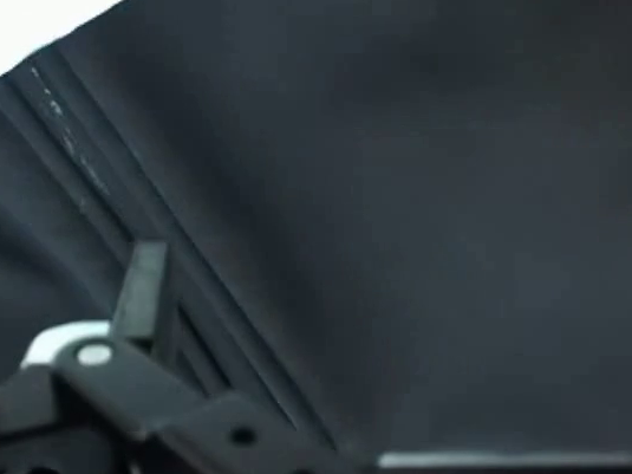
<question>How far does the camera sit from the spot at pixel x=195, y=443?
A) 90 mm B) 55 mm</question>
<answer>A)</answer>
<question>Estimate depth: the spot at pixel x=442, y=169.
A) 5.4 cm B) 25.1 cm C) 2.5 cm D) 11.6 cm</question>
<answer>B)</answer>
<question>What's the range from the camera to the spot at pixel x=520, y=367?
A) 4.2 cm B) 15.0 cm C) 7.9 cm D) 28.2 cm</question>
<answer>D)</answer>
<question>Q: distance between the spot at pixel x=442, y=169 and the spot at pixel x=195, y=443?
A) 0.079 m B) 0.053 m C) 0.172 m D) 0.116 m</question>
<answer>C)</answer>
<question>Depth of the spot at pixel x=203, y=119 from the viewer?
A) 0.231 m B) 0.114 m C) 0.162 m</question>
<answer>A)</answer>
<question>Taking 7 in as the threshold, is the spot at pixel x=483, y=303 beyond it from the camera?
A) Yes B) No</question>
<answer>A)</answer>
